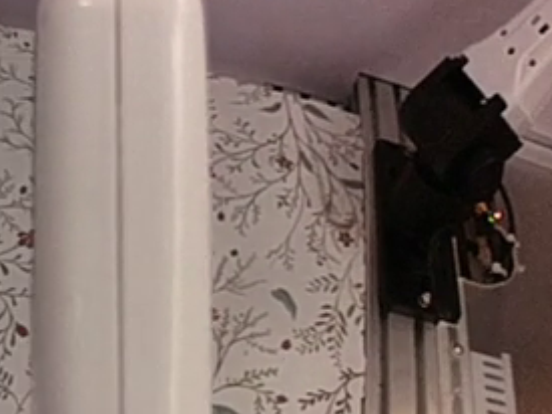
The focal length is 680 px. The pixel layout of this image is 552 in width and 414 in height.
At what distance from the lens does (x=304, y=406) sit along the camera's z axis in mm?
442

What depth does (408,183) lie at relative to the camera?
1.827ft

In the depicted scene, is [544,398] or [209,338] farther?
[544,398]

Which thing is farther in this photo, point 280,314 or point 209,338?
point 280,314

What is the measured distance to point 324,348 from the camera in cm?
48.0

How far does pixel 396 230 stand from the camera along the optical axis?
0.571m

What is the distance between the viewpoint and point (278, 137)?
630 mm

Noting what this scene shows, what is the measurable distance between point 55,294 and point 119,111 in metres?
0.018

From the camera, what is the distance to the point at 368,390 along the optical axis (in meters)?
0.466

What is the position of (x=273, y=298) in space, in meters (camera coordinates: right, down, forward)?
(-0.001, 0.066, 0.499)

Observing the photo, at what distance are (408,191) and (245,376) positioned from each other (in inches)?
8.27

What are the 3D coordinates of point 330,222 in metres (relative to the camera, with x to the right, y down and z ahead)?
(0.045, 0.012, 0.571)

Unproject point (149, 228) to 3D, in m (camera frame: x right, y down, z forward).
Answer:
(-0.012, 0.002, 0.062)

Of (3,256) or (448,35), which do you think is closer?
(3,256)

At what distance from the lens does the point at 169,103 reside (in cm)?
6.4

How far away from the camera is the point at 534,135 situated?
764 millimetres

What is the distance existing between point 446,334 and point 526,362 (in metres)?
0.076

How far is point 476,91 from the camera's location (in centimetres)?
48.8

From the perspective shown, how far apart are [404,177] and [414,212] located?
0.095 feet

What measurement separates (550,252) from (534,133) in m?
0.182

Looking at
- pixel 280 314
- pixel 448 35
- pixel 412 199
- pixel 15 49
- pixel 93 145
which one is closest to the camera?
pixel 93 145

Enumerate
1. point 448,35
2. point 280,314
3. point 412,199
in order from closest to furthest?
point 280,314 < point 412,199 < point 448,35

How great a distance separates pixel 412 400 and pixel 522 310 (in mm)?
158
